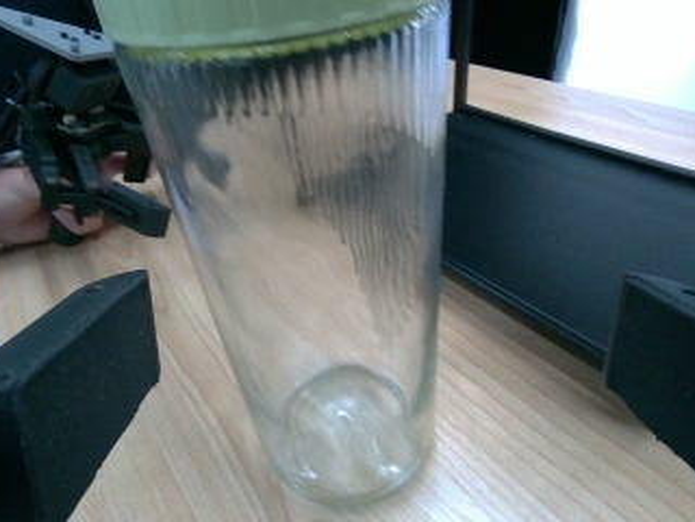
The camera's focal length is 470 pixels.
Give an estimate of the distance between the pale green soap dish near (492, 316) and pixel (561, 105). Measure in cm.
The camera can't see the pale green soap dish from here.

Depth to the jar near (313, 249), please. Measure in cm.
Approximately 11.4 centimetres

